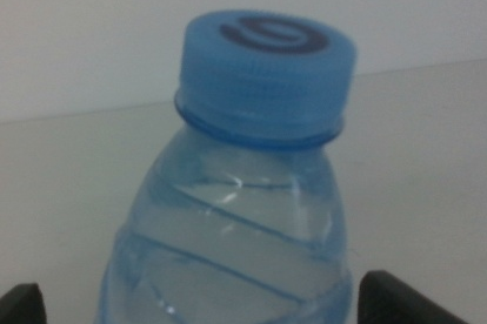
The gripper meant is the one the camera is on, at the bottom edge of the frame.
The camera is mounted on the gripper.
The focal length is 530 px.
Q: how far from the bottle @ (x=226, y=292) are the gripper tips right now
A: 16.9 centimetres
